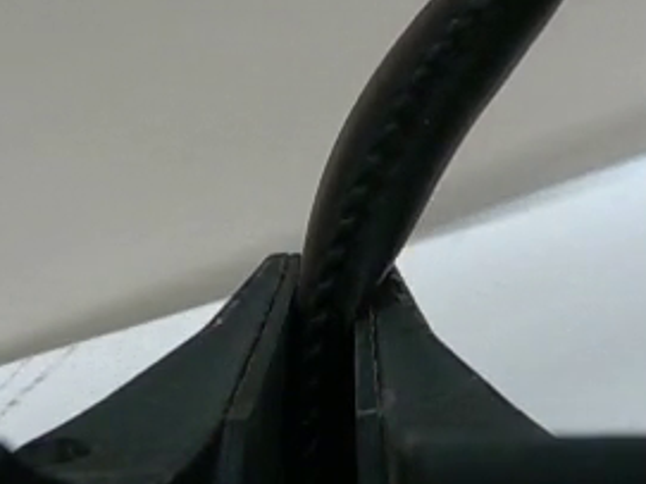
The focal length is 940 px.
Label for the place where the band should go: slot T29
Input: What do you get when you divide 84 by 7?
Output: Dividing 84 by 7 gives 12.
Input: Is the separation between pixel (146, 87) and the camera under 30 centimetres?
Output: no
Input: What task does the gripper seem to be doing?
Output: It seems to be gripping a curved band to hold or move it.
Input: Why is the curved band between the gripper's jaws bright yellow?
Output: It isn't yellow; it's black.
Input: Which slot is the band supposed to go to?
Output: The band should go to slot T29.
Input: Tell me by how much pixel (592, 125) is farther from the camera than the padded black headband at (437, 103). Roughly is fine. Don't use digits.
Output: forty-two centimetres
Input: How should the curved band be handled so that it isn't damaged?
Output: Grip it firmly but gently, and avoid twisting it or scraping its surface.
